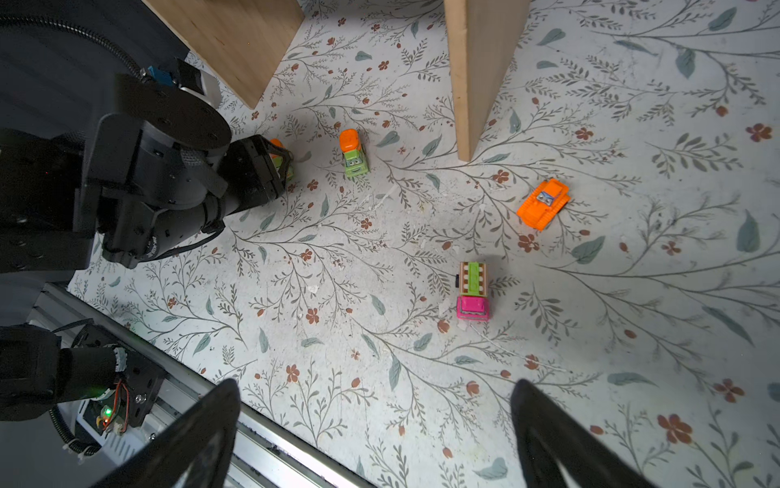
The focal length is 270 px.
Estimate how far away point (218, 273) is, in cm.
39.9
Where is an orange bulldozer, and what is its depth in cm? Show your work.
Pixel: (543, 203)
Opposite edges: (532, 193), (556, 214)
Size in pixels = √((556 − 532)² + (214 − 193)²) = 32 px
Actual size ≈ 2.9 cm
Distance from the camera = focal length × actual size / size in pixels = 270 × 2.9 / 32 = 24.5 cm
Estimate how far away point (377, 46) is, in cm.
42.6
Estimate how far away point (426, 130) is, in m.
0.35
